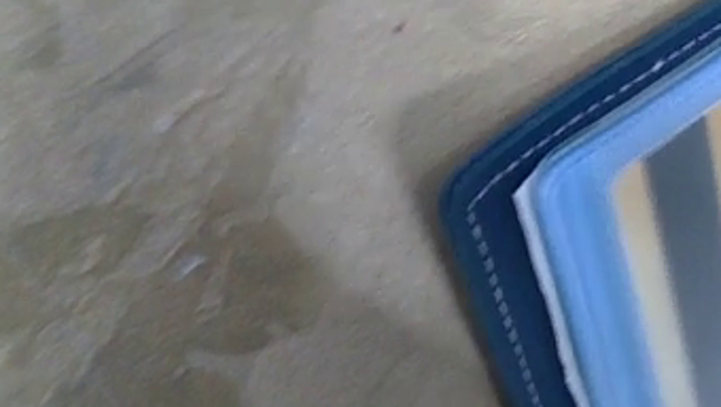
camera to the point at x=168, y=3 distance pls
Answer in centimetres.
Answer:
~10.8 centimetres
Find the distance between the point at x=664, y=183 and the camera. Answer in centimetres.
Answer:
~12.9 centimetres
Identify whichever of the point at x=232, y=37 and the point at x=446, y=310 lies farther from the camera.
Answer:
the point at x=446, y=310
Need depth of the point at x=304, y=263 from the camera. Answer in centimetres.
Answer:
~12.5 centimetres
